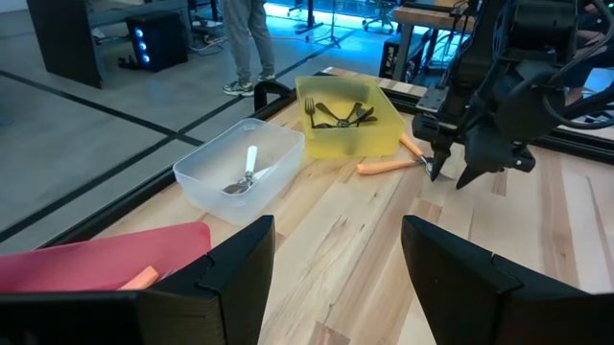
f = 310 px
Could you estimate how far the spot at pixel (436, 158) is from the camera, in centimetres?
The camera is 48.3 centimetres from the spot at pixel (436, 158).
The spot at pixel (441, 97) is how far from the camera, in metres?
The camera is 0.765 metres from the spot at pixel (441, 97).
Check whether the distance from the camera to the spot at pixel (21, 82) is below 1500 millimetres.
no
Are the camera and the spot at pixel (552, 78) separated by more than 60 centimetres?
no
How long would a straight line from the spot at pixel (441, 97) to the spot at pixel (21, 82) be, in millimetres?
Approximately 3634 millimetres.
